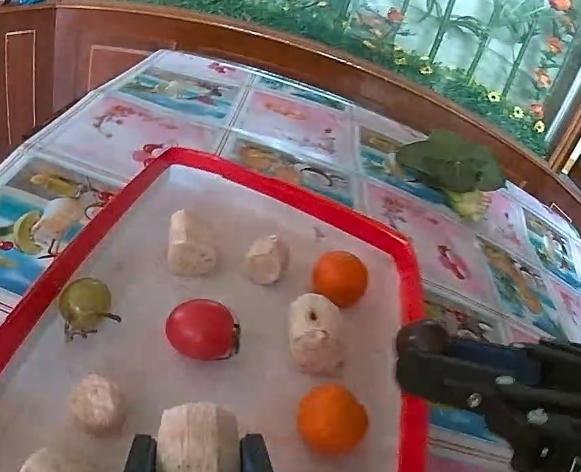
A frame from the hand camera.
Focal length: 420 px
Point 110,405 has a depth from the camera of 6 in.
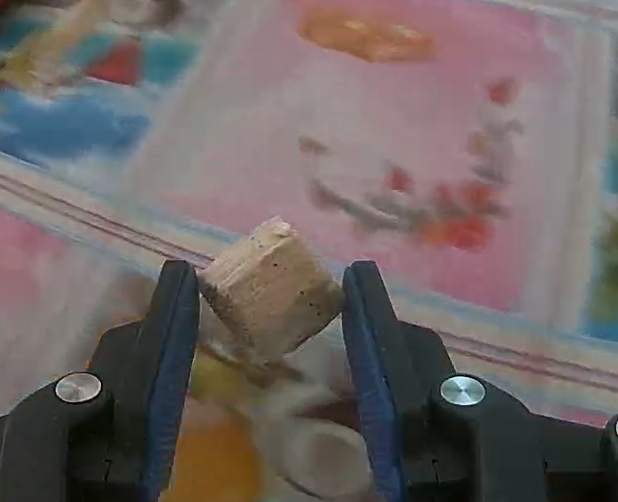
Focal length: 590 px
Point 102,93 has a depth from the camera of 9 in.
